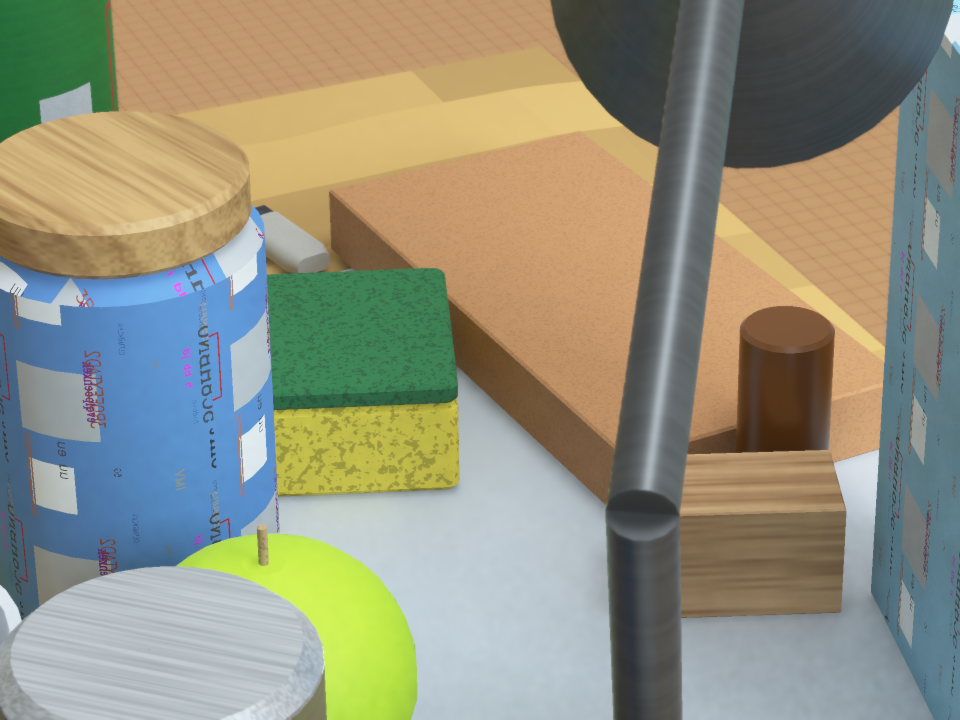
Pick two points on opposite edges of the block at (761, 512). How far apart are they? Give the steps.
Actual size ≈ 4.4 cm
Endpoints: (760, 452), (765, 614)
Size in pixels = √((765 - 760)² + (614 - 452)²) = 162 px
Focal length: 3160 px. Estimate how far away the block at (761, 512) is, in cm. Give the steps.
Distance from the camera = focal length × actual size / size in pixels = 3160 × 4.4 / 162 = 85.8 cm
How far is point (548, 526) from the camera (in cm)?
89.3
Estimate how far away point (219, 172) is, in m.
0.792
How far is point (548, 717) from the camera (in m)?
0.813
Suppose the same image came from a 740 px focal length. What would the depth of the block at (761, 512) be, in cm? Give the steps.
Distance from the camera = focal length × actual size / size in pixels = 740 × 4.4 / 162 = 20.1 cm
